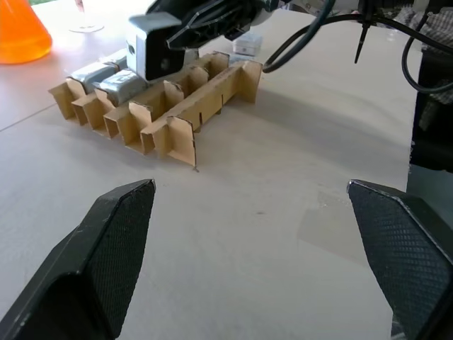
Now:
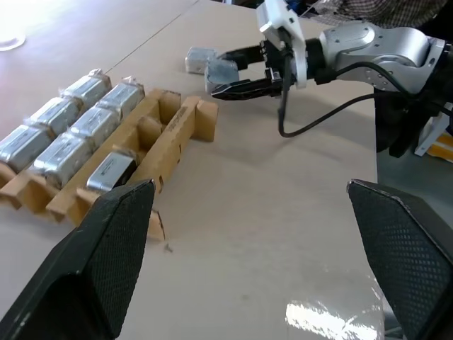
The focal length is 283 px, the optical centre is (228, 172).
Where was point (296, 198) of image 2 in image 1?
[324, 152]
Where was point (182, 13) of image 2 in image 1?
hidden
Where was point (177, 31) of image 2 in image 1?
hidden
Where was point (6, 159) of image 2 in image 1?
[81, 80]
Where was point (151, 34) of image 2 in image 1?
hidden
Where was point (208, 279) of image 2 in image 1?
[227, 195]
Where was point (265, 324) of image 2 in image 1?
[274, 237]
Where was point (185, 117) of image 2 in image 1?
[230, 72]
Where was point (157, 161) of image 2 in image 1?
[199, 97]
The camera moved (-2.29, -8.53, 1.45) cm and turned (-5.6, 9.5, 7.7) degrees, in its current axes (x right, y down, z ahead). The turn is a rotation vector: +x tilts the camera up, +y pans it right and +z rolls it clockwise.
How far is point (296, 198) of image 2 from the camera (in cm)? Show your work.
Match in image 1: (324, 152)
Lens distortion: small
Corrected for the turn = (324, 152) rotated by (5.6, -9.5, -7.7) degrees = (270, 116)
Disparity in y = 116 - 198 = -82 px
Pixels from centre = 116 - 172 = -56 px
Depth = (focal length × move down - pixels from centre × move ahead) / disparity = (283 × (-8.53) - (-56) × 1.45) / (-82) = (-2413.99 - (-81.2)) / (-82) = -2332.79 / (-82) = 28.4 cm
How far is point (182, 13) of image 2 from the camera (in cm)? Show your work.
Match in image 1: hidden, so can't triangulate
Estimated depth ≈ 55.9 cm
